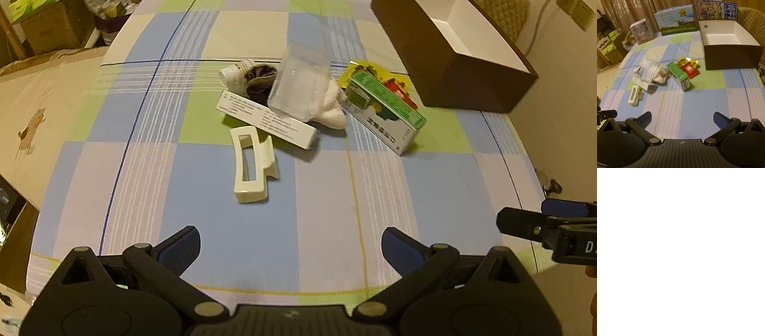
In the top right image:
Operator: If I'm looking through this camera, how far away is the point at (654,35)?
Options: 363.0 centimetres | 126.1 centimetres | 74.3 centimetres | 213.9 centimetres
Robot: 74.3 centimetres
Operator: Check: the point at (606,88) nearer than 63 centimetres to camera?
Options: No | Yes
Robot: No
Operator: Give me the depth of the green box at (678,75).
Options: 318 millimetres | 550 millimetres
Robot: 318 millimetres
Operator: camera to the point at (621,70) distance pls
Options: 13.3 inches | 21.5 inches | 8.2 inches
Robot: 21.5 inches
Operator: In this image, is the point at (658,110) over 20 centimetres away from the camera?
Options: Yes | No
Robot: Yes
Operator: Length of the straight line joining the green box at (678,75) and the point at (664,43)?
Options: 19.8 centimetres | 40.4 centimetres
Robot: 40.4 centimetres
